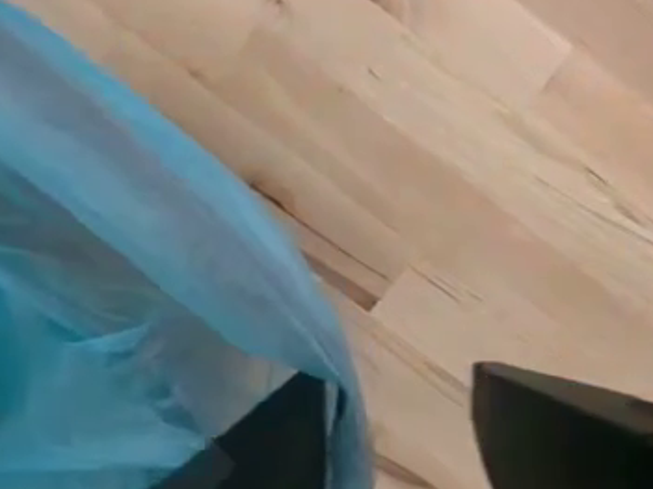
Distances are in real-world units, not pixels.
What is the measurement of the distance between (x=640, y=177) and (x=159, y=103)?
0.853ft

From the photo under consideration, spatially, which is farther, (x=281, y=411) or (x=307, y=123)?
(x=307, y=123)

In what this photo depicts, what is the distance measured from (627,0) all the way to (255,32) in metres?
0.193

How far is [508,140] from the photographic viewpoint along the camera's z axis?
1.047ft

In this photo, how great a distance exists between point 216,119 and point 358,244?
0.332ft

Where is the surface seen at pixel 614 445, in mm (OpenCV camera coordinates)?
(32, 22, 64)

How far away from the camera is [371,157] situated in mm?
324

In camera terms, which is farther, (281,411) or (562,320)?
(562,320)

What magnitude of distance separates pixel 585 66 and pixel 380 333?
0.177 metres

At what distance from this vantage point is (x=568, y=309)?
0.323 m

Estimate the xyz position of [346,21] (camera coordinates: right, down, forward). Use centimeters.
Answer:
(1.1, -11.6, 32.1)

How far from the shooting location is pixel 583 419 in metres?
0.070

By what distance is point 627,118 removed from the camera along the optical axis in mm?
315

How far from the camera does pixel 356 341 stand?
1.086 ft

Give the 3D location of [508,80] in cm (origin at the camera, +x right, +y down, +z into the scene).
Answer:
(9.6, -8.5, 31.7)

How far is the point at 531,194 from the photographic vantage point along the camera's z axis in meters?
0.320

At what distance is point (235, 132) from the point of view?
0.328 metres

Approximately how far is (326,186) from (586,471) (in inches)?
10.65

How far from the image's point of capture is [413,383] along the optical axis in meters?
0.331

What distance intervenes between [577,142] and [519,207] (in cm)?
4.5
